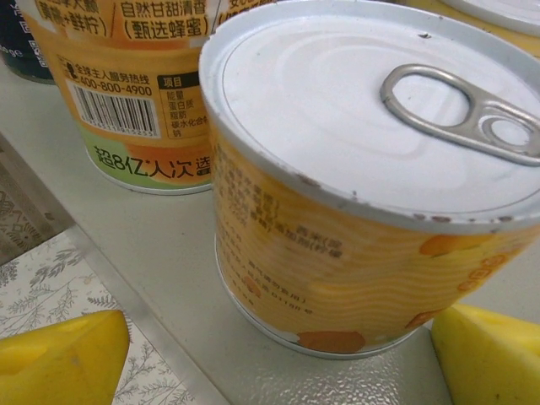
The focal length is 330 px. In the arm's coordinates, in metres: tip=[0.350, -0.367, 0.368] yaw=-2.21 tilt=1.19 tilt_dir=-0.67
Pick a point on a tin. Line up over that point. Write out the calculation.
Tin: pixel (360, 219)
Spot straight below the gripper: (279, 323)
Gap right in the picture ≈ 0.007 m
Gap up in the picture ≈ -0.008 m, after correcting for the viewing angle (in raw pixels, the point is above the landing spot)
Picture right, in the arm's axes = (cos(yaw), sin(yaw)) = (cos(-2.21), sin(-2.21)) = (-0.597, -0.803)
Picture up, in the arm's axes = (-sin(yaw), cos(yaw)) = (0.803, -0.597)
Move = gap right * picture right + gap up * picture up = 0.007 * (-0.597, -0.803) + (-0.008) * (0.803, -0.597) = (-0.011, -0.001) m
Target = tip + move = (0.350, -0.367) + (-0.011, -0.001) = (0.339, -0.368) m
Distance to move = sqrt((-0.011)^2 + (-0.001)^2) = 0.011 m
Lined up already (within 0.02 m)? 0.011 < 0.02, so yes
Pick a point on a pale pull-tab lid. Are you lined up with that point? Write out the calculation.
Pale pull-tab lid: pixel (495, 128)
Spot straight below the gripper: (279, 323)
Gap right in the picture ≈ 0.033 m
Gap up in the picture ≈ 0.011 m
Picture right, in the arm's axes = (cos(yaw), sin(yaw)) = (cos(-2.21), sin(-2.21)) = (-0.597, -0.803)
Picture up, in the arm's axes = (-sin(yaw), cos(yaw)) = (0.803, -0.597)
Move = gap right * picture right + gap up * picture up = 0.033 * (-0.597, -0.803) + 0.011 * (0.803, -0.597) = (-0.011, -0.033) m
Target = tip + move = (0.350, -0.367) + (-0.011, -0.033) = (0.339, -0.400) m
Distance to move = sqrt((-0.011)^2 + (-0.033)^2) = 0.035 m
Lined up (within 0.02 m)? 0.035 >= 0.02, so no
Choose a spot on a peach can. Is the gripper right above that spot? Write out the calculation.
Peach can: pixel (122, 58)
Spot straight below the gripper: (279, 323)
Gap right in the picture ≈ -0.042 m
Gap up in the picture ≈ 0.043 m
Picture right, in the arm's axes = (cos(yaw), sin(yaw)) = (cos(-2.21), sin(-2.21)) = (-0.597, -0.803)
Picture up, in the arm's axes = (-sin(yaw), cos(yaw)) = (0.803, -0.597)
Move = gap right * picture right + gap up * picture up = -0.042 * (-0.597, -0.803) + 0.043 * (0.803, -0.597) = (0.060, 0.008) m
Target = tip + move = (0.350, -0.367) + (0.060, 0.008) = (0.410, -0.359) m
Distance to move = sqrt(0.060^2 + 0.008^2) = 0.061 m
Lined up (within 0.02 m)? 0.061 >= 0.02, so no
